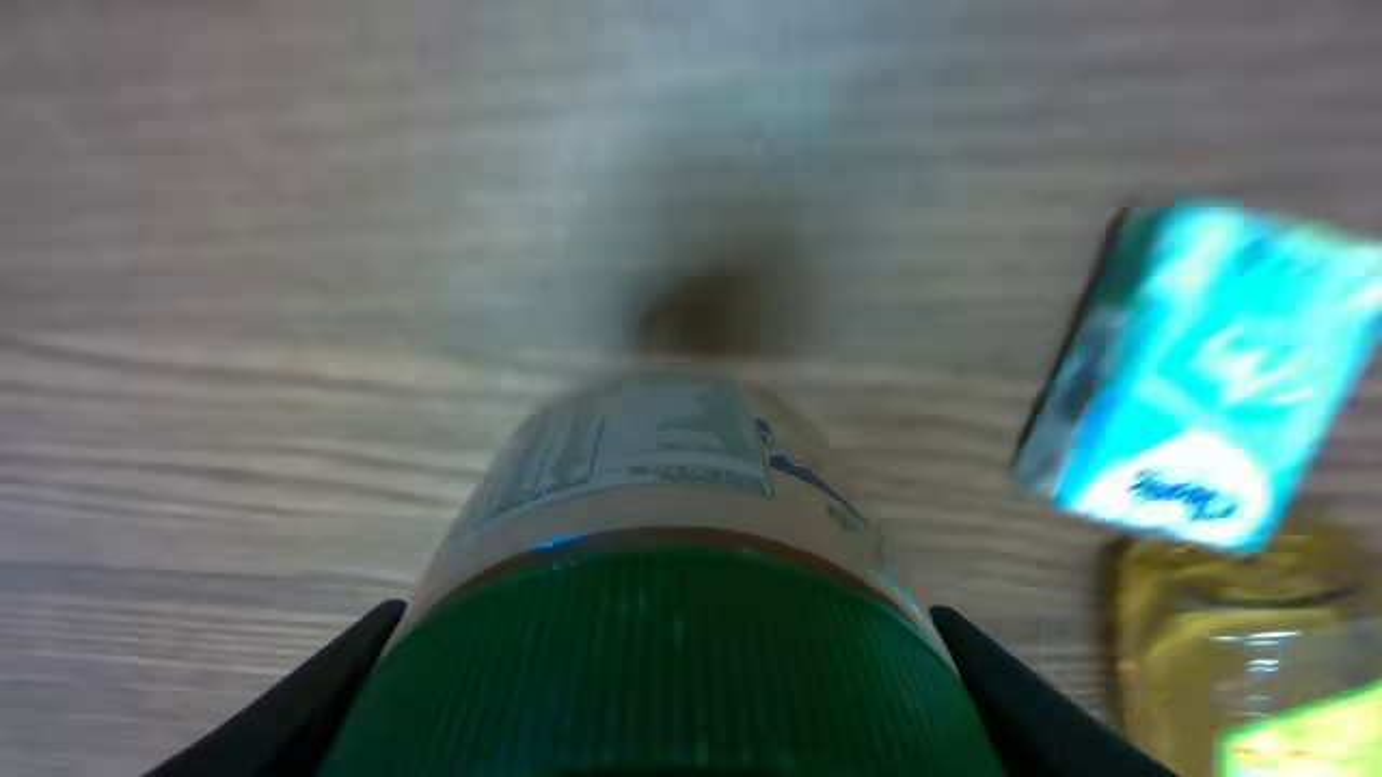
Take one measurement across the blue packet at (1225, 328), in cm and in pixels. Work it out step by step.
Physical size ≈ 7.5 cm
Opposite edges: (1137, 531), (1274, 217)
Size in the image = √((1274 - 1137)² + (531 - 217)²) = 343 px
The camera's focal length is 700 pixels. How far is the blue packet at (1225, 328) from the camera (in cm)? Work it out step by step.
Distance = focal length · physical size / size in the image = 700 · 7.5 / 343 = 15.3 cm
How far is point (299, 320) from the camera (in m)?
0.188
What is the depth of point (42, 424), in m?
0.199
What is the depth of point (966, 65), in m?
0.165
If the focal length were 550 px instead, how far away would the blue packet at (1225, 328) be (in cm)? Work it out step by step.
Distance = focal length · physical size / size in the image = 550 · 7.5 / 343 = 12.0 cm
